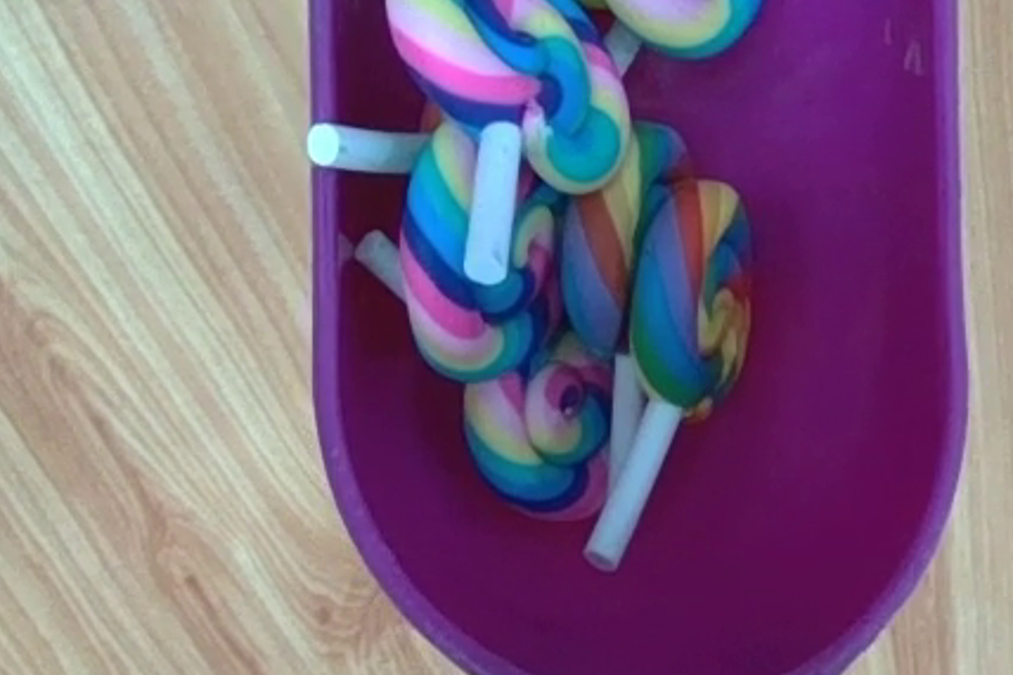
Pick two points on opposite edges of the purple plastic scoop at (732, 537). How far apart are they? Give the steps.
Actual size ≈ 4.3 cm
Edges: (358, 543), (938, 534)
Size in the image = √((938 − 358)² + (543 − 534)²) = 580 px
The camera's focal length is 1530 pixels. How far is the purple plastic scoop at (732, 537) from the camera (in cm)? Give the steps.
Depth = focal length × actual size ÷ size in the image = 1530 × 4.3 ÷ 580 = 11.3 cm
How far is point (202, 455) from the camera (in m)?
0.348
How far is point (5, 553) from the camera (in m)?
0.348
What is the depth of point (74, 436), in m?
0.336
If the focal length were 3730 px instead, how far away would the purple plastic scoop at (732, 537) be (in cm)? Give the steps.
Depth = focal length × actual size ÷ size in the image = 3730 × 4.3 ÷ 580 = 27.7 cm
